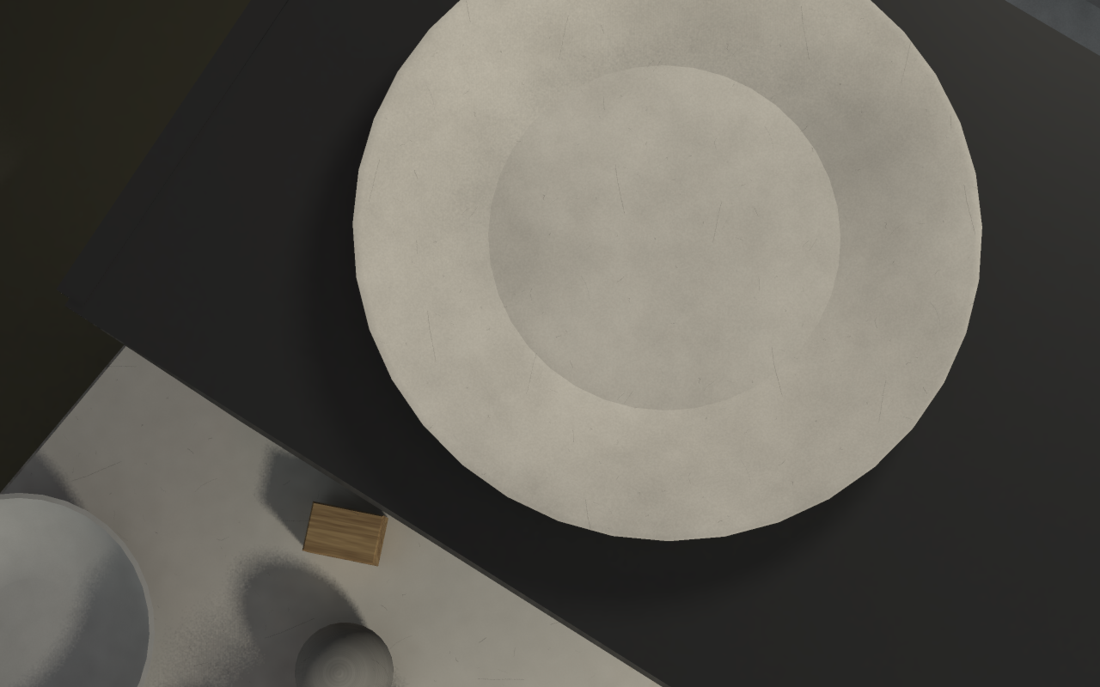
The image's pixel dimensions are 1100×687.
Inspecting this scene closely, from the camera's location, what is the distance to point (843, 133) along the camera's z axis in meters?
0.72

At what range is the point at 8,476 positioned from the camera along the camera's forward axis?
67.00 inches

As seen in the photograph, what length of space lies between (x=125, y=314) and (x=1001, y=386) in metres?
0.34

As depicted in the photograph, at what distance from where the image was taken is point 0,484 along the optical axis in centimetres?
169.9

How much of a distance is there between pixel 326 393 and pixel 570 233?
0.370 ft

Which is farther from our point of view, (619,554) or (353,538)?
(353,538)

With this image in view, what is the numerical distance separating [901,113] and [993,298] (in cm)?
8.0

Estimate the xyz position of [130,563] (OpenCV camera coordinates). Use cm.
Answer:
(-24.3, 12.7, 107.8)

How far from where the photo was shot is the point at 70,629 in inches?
43.54

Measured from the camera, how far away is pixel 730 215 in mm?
723

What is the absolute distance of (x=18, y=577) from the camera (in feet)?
3.64

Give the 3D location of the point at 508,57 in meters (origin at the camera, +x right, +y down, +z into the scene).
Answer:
(-0.016, -0.111, 0.723)

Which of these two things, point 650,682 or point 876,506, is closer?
point 876,506

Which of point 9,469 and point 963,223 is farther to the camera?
point 9,469

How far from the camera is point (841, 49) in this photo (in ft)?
2.37

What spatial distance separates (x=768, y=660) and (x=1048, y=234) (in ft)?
0.65

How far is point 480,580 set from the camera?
3.656 feet

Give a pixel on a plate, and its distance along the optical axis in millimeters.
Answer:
(667, 252), 720 millimeters
